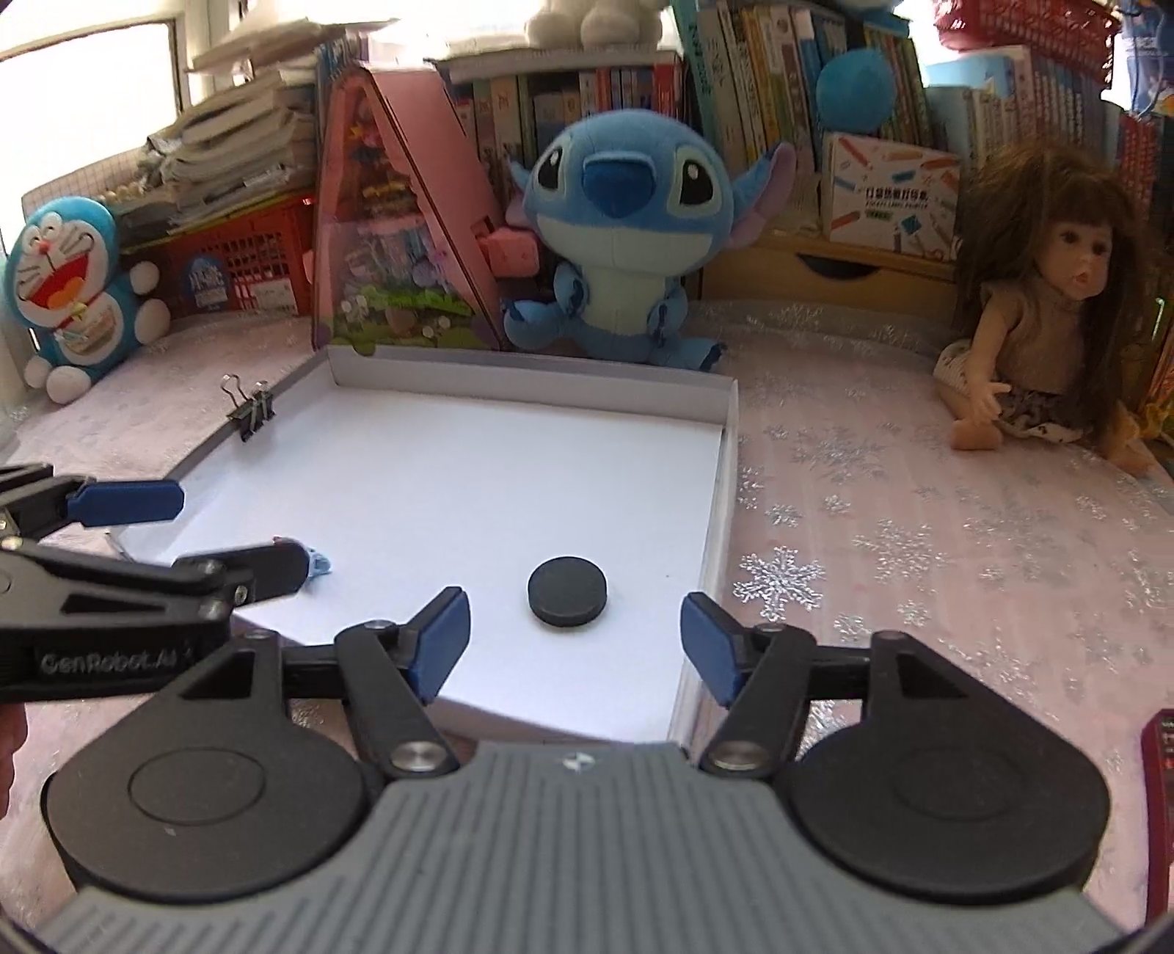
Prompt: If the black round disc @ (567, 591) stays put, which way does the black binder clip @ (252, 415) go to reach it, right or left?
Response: right

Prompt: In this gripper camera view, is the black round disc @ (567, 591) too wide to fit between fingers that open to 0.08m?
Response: no

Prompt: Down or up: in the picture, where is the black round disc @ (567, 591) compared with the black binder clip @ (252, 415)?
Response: down

